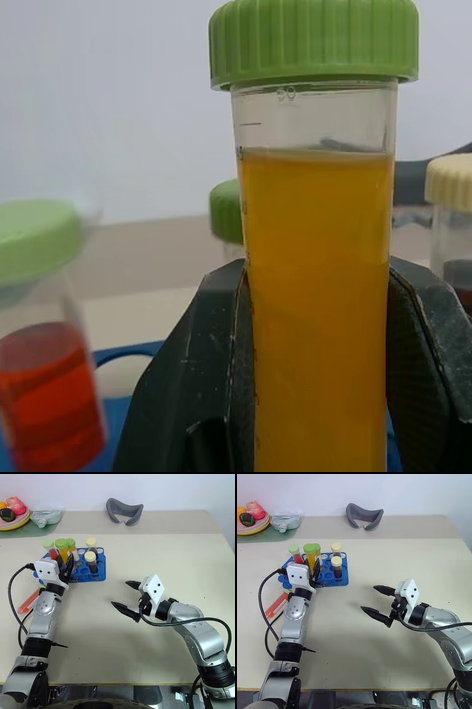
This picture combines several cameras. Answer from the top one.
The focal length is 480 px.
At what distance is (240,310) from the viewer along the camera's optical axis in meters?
0.079

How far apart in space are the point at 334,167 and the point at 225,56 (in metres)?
0.024

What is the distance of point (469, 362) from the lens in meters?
0.062

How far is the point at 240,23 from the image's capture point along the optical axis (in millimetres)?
71

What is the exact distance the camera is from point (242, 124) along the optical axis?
0.080 metres

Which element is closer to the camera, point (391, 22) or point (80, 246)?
point (391, 22)

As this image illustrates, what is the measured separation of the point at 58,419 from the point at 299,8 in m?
0.124

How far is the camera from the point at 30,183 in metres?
0.494

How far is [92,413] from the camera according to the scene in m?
0.146

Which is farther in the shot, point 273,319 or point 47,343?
point 47,343

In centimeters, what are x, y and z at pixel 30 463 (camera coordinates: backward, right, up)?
(-13.8, -5.8, -6.4)

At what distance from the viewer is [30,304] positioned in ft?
0.416

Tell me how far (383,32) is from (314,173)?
0.023 meters

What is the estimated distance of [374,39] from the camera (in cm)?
6.8

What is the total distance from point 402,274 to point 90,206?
0.464 m

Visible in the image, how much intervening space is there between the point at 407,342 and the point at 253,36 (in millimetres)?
51

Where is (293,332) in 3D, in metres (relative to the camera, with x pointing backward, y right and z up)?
(-0.080, 0.010, -0.016)

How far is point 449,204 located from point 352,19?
87 mm

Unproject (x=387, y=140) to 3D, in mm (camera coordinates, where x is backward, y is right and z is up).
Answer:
(-77, 25, 16)

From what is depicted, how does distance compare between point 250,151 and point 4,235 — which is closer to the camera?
point 250,151

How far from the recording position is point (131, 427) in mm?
62
